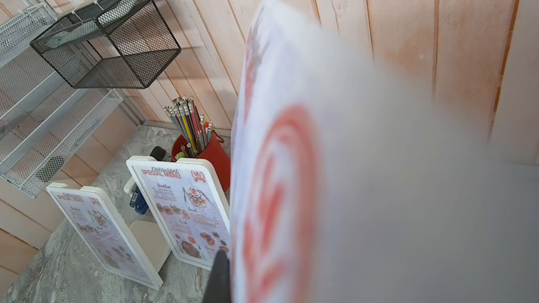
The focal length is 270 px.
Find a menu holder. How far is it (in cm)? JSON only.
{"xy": [132, 250], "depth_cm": 44.1}
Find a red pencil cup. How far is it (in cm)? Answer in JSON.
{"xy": [214, 151], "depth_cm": 51.8}
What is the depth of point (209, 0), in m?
0.471
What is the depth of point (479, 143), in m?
0.395
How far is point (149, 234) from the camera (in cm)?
59.0
